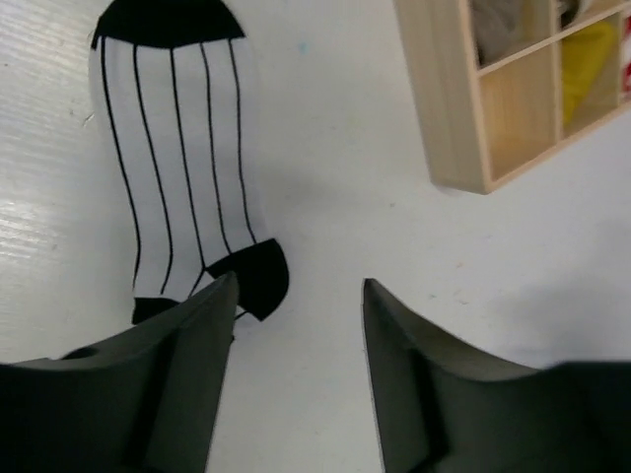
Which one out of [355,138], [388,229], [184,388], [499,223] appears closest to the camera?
[184,388]

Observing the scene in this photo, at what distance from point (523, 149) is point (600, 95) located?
0.088m

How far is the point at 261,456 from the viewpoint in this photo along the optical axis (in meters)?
0.311

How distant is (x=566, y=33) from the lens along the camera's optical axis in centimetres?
25.8

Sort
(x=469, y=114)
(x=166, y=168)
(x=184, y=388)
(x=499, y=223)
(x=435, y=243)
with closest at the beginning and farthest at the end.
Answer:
(x=184, y=388) < (x=166, y=168) < (x=469, y=114) < (x=435, y=243) < (x=499, y=223)

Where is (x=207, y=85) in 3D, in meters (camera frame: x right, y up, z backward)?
(-0.060, 0.087, -0.217)

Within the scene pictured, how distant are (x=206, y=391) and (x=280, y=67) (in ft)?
0.628

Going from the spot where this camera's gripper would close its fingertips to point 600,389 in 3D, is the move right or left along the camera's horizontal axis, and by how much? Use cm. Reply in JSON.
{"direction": "right", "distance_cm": 3.0}

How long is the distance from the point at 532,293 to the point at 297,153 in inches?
12.68

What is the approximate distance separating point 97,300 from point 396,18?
10.29 inches

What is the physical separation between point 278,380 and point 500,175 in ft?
0.729

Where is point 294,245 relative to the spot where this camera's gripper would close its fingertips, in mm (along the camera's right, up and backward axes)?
(-8, 13, -121)

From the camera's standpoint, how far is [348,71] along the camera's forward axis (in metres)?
0.253

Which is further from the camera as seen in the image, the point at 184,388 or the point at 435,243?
the point at 435,243

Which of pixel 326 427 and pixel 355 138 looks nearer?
pixel 355 138

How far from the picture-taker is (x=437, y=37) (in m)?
0.241

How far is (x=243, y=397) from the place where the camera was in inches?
11.29

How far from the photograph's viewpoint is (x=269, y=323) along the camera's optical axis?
28.0cm

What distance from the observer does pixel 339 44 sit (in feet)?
0.804

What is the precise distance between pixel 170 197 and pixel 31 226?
0.070 m

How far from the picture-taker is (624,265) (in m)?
0.496

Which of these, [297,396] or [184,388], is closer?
[184,388]

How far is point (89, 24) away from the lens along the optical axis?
0.186m

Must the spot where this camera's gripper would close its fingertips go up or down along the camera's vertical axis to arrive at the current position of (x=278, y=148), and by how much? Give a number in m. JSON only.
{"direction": "up", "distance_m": 0.075}

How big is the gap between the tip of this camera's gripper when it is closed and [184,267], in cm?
11.7

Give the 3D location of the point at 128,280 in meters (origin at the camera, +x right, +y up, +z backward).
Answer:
(-0.110, -0.024, -0.227)

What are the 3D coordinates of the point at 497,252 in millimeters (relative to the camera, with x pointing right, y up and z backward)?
(178, -13, -373)
